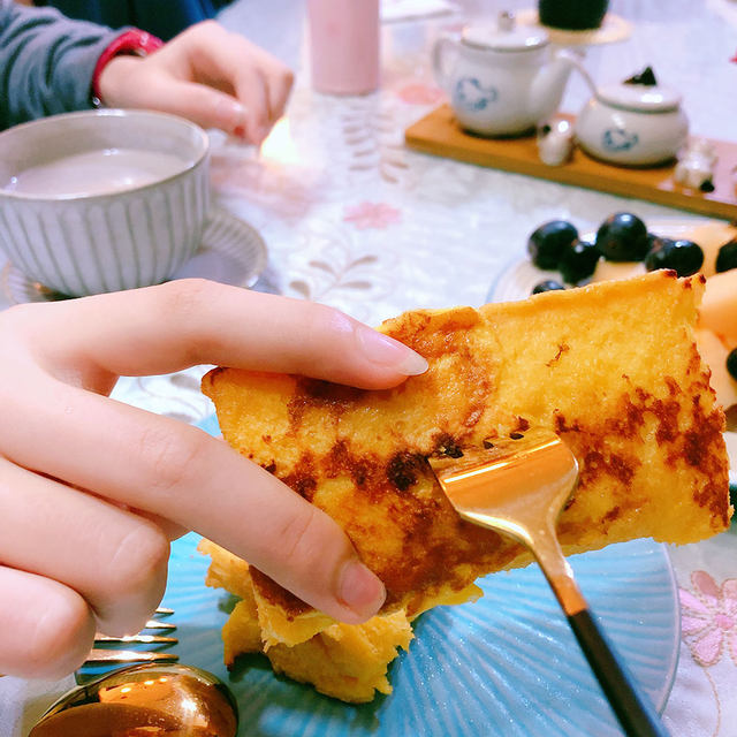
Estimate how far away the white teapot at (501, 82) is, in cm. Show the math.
Edge pixels: (433, 70), (572, 70)
Real size ≈ 8.2 cm
Apparent size = 572 − 433 = 139 px
Focal length ≈ 850 px
Distance from the camera = focal length × real size ÷ apparent size = 850 × 8.2 ÷ 139 = 50.1 cm
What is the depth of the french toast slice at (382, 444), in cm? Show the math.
Edge pixels: (215, 411), (704, 285)
Real size ≈ 13.7 cm
Apparent size = √((704 − 215)² + (411 − 285)²) = 505 px
Distance from the camera = focal length × real size ÷ apparent size = 850 × 13.7 ÷ 505 = 23.1 cm
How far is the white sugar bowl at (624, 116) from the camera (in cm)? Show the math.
Edge pixels: (574, 124), (689, 124)
Real size ≈ 6.3 cm
Apparent size = 689 − 574 = 115 px
Distance from the camera = focal length × real size ÷ apparent size = 850 × 6.3 ÷ 115 = 46.6 cm
